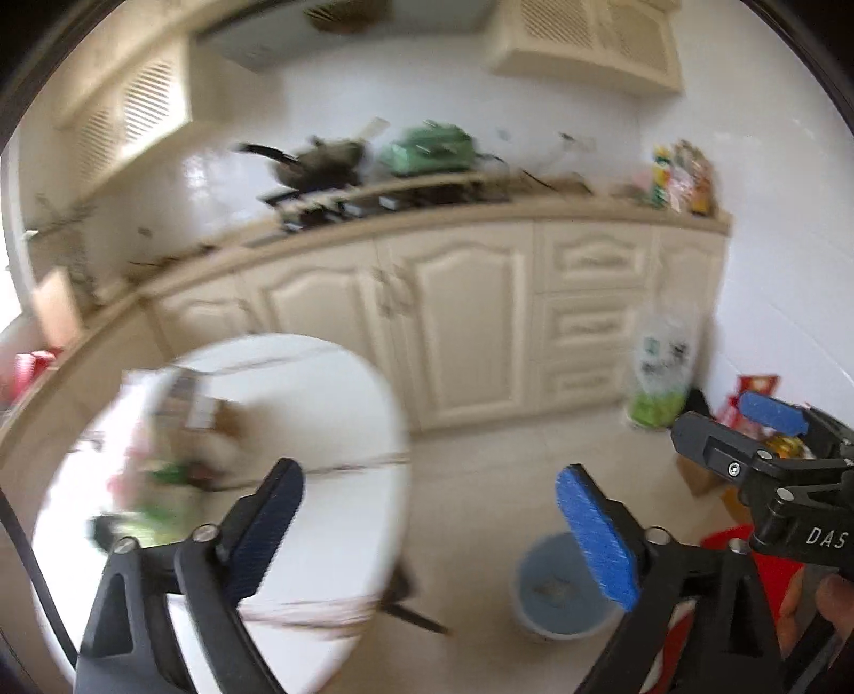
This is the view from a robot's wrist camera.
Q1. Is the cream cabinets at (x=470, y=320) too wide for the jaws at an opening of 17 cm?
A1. yes

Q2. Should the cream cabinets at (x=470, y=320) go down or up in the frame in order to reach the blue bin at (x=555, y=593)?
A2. down

